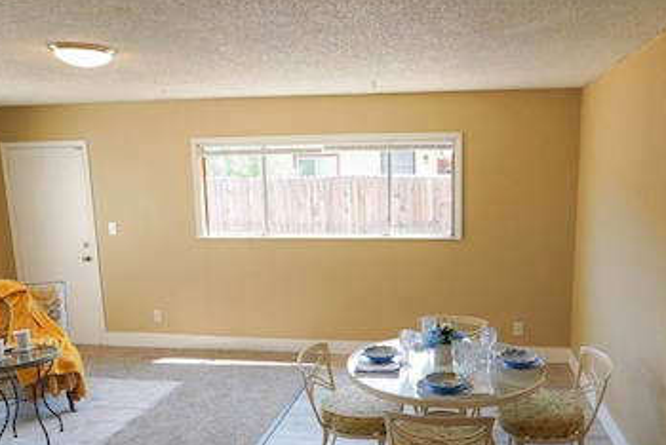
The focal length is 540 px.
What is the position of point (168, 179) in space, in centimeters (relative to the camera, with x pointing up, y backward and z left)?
(38, -538, 155)

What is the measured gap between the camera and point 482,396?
232cm

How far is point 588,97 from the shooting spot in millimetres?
4161

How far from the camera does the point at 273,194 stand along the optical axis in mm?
5214

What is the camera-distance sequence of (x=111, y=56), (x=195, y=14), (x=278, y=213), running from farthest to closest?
1. (x=278, y=213)
2. (x=111, y=56)
3. (x=195, y=14)

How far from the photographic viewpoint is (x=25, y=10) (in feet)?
7.96

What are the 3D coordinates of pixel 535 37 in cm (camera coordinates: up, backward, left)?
(93, -275, -104)

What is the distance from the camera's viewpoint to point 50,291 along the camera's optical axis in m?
4.65

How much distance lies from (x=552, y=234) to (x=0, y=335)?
4.43 metres

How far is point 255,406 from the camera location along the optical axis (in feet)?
13.1

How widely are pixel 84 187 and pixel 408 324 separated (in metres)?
3.44

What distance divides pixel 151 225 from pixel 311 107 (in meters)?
1.97

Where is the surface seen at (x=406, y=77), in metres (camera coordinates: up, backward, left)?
(1.03, -3.96, -0.55)

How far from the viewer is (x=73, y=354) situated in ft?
13.4

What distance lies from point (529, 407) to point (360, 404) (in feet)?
2.96

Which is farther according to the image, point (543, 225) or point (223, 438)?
point (543, 225)

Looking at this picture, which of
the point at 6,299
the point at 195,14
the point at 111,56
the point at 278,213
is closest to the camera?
the point at 195,14

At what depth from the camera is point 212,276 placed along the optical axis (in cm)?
540

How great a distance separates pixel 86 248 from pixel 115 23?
3.60 metres

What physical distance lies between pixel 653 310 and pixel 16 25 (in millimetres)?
3330

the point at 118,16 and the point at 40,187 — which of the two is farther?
the point at 40,187

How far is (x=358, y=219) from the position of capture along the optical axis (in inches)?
197
